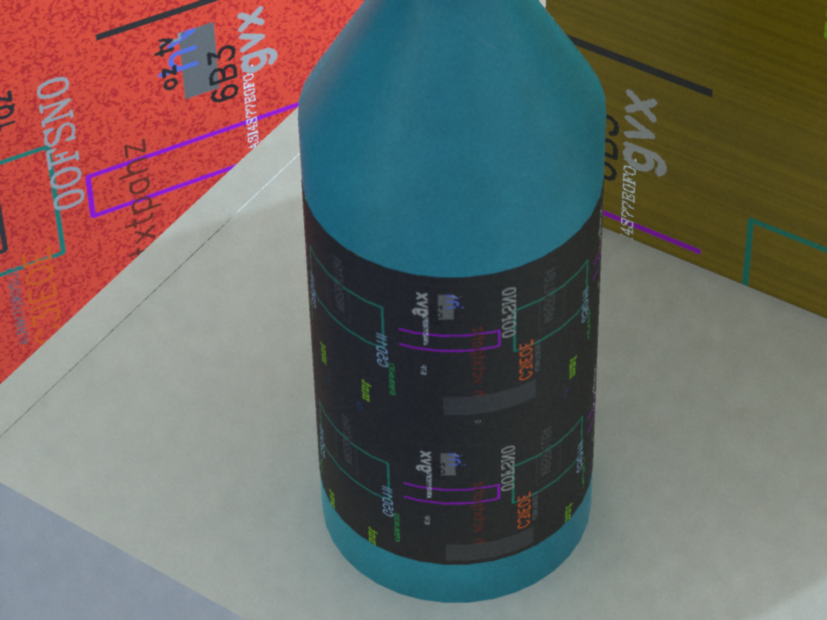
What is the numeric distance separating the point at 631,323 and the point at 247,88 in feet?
2.096

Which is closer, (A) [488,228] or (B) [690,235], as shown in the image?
(A) [488,228]

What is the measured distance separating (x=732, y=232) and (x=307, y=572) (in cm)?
15.3

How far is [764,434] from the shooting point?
76.1 centimetres

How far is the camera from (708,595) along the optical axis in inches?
28.50

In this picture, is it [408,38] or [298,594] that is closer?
[408,38]

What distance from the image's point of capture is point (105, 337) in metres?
0.790

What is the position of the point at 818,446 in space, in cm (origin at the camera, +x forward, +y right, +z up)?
(75.8, 10.5, -3.5)

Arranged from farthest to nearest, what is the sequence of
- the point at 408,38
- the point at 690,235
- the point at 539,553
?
the point at 690,235 → the point at 539,553 → the point at 408,38

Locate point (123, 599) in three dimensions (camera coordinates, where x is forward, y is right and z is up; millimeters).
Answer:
(754, -75, -75)

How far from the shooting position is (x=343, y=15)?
1401mm

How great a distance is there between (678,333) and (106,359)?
6.07 inches

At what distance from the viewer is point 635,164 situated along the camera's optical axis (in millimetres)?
791

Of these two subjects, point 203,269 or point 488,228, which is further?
point 203,269

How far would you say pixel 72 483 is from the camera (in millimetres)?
753

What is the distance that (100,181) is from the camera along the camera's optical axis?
55.06 inches

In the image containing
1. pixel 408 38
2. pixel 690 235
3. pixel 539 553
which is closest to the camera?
pixel 408 38

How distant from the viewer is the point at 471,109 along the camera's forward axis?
2.040 feet

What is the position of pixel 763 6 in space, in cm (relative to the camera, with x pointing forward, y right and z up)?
(72.8, 8.7, 7.6)

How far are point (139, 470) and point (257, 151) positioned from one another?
0.123 meters

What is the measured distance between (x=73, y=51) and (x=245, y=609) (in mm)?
653

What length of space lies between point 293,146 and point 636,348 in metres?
0.125

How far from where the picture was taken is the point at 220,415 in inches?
30.28
